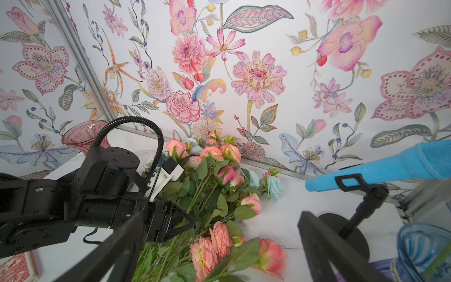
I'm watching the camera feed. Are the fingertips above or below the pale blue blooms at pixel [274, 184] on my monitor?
below
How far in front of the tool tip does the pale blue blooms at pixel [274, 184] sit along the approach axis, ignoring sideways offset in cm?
27.4
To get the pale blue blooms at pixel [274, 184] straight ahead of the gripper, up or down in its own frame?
down
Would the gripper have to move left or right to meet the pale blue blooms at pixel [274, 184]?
right
